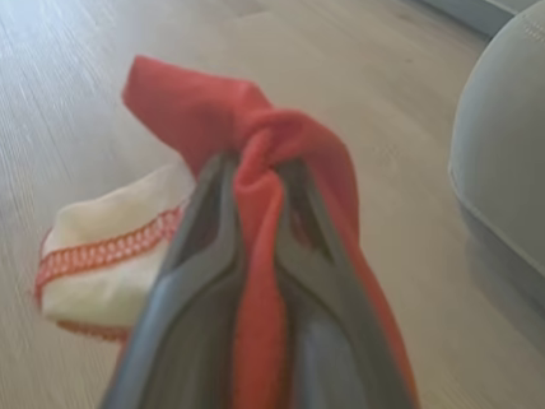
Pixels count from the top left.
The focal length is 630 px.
Q: How much distance separates the camera from pixel (493,144)?
A: 0.652 metres
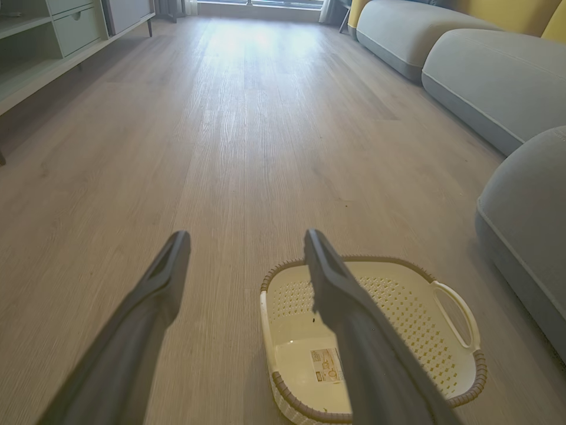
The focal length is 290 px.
Q: How much distance separates the camera from pixel (28,72)?
A: 0.968 metres
